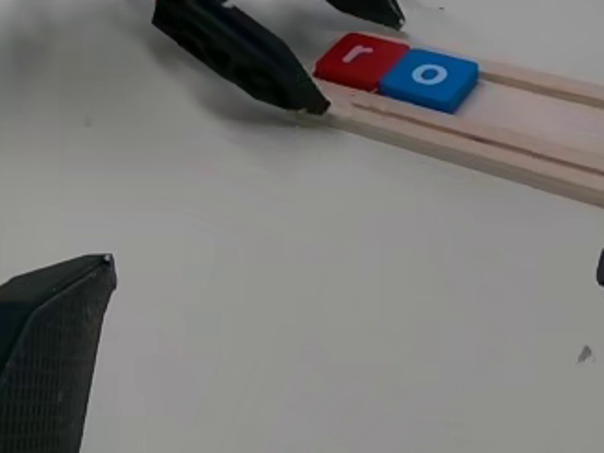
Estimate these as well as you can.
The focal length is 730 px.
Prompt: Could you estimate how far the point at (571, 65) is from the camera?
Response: 11.8 in.

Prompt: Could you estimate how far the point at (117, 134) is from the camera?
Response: 11.6 in.

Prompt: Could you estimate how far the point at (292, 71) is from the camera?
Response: 10.7 in.

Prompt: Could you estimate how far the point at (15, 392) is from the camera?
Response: 2.7 in.

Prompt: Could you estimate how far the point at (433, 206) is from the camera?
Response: 9.8 in.

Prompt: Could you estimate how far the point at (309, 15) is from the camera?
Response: 13.6 in.

